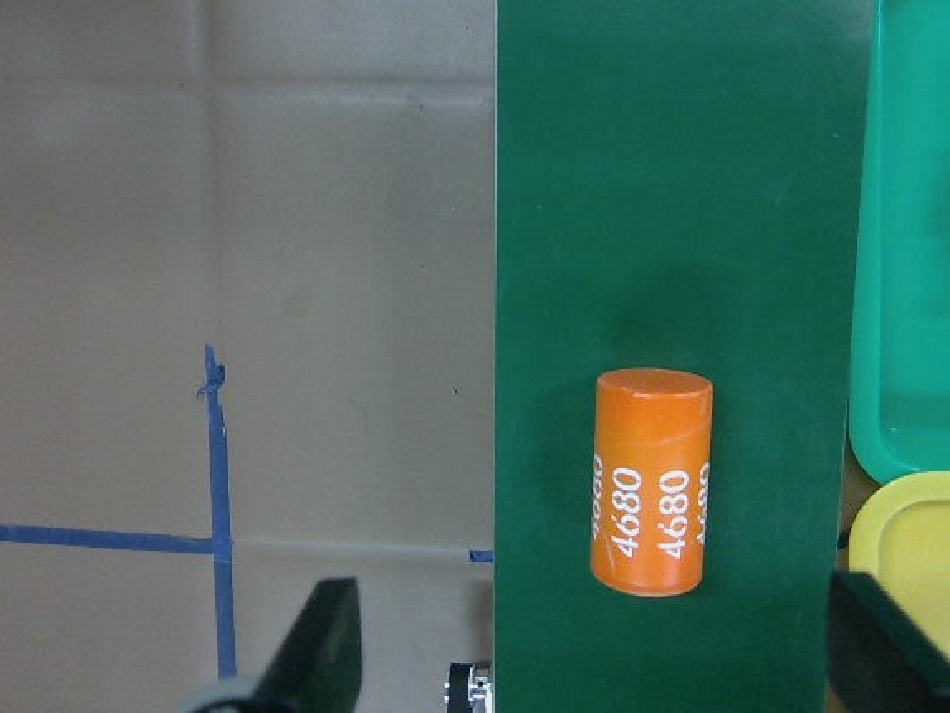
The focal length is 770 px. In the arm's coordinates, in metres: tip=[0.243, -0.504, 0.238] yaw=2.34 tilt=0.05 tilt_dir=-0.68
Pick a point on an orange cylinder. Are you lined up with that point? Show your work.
Orange cylinder: pixel (652, 411)
Spot straight below the gripper: (580, 415)
Gap right in the picture ≈ 0.026 m
Gap up in the picture ≈ 0.010 m
Picture right, in the arm's axes = (cos(yaw), sin(yaw)) = (cos(2.34), sin(2.34)) = (-0.696, 0.718)
Picture up, in the arm's axes = (-sin(yaw), cos(yaw)) = (-0.718, -0.696)
Move = gap right * picture right + gap up * picture up = 0.026 * (-0.696, 0.718) + 0.010 * (-0.718, -0.696) = (-0.025, 0.012) m
Goal = tip + move = (0.243, -0.504) + (-0.025, 0.012) = (0.218, -0.492) m
Length of the move = sqrt((-0.025)^2 + 0.012^2) = 0.028 m
Lined up (within 0.02 m)? 0.028 >= 0.02, so no
